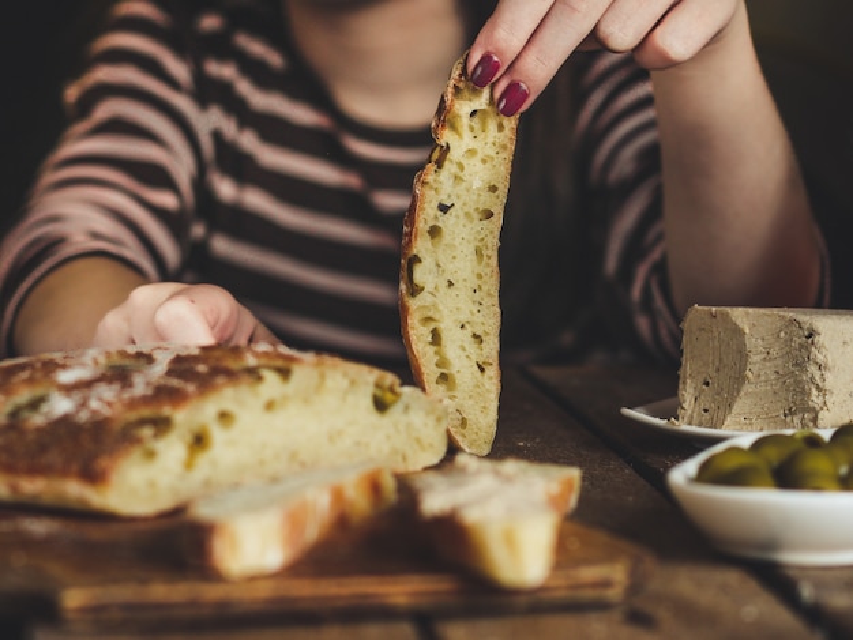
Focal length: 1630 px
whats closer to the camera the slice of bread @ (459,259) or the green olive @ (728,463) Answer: the green olive
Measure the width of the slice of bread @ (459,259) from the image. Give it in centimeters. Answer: 4.3 cm
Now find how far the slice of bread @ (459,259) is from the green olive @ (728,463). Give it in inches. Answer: 7.6 in
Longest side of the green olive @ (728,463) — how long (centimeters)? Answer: 2.4 cm
